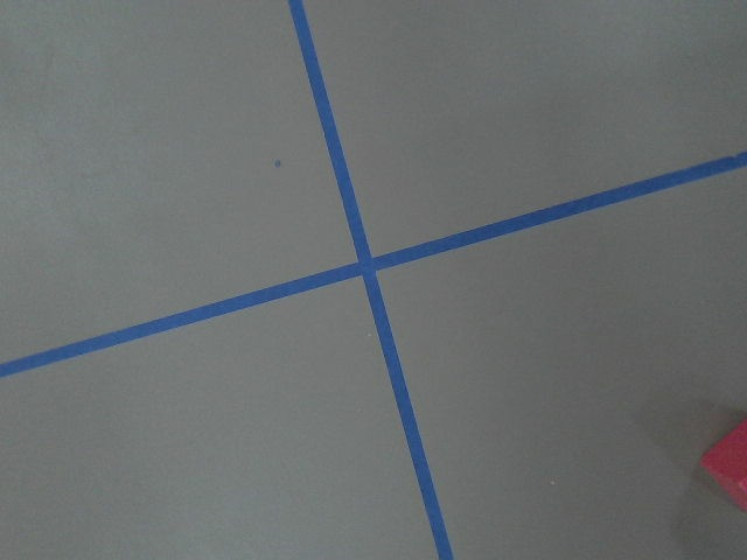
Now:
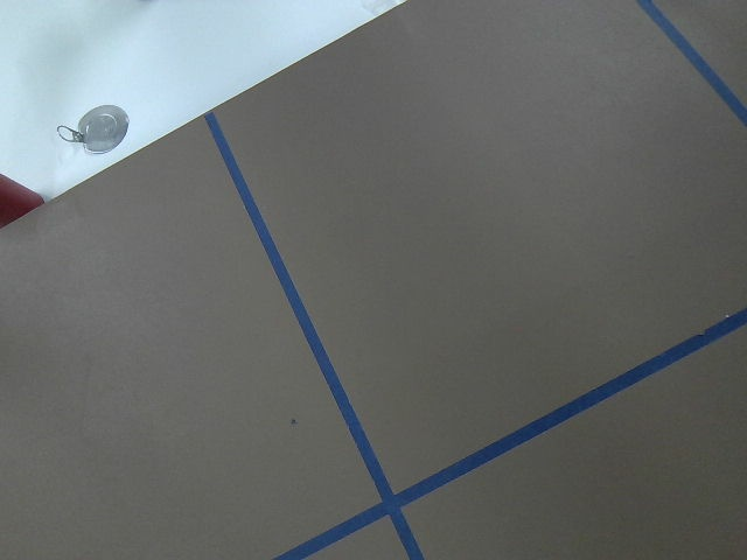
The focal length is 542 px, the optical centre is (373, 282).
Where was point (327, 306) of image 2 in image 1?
[338, 43]
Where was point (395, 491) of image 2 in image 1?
[373, 254]
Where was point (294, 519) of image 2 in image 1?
[263, 262]
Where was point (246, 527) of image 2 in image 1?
[211, 261]
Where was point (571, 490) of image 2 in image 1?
[553, 285]
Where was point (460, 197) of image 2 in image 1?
out of view
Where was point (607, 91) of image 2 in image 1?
out of view
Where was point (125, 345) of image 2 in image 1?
[96, 42]
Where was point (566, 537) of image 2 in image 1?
[535, 327]
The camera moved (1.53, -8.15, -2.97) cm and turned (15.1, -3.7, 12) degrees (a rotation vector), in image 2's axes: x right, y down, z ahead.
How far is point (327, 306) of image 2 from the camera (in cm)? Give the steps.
Same point in image 1: (338, 43)
Lens distortion: small
Without the rotation = (338, 43) rotated by (-15.1, 3.7, -12) degrees = (343, 207)
Shift in y = 207 − 306 = -99 px
Pixels from centre = 207 − 282 = -75 px
Depth = (focal length × move down − pixels from centre × move ahead) / shift = (542 × (-8.15) − (-75) × (-2.97)) / (-99) = (-4417.3 − 222.75) / (-99) = -4640.05 / (-99) = 46.9 cm
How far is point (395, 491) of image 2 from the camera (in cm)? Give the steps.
Same point in image 1: (373, 254)
Lens distortion: small
Without the rotation = (373, 254) rotated by (-15.1, 3.7, -12) degrees = (418, 395)
Shift in y = 395 − 491 = -96 px
Pixels from centre = 395 − 282 = 113 px
Depth = (focal length × move down − pixels from centre × move ahead) / shift = (542 × (-8.15) − 113 × (-2.97)) / (-96) = (-4417.3 − (-335.61)) / (-96) = -4081.69 / (-96) = 42.5 cm
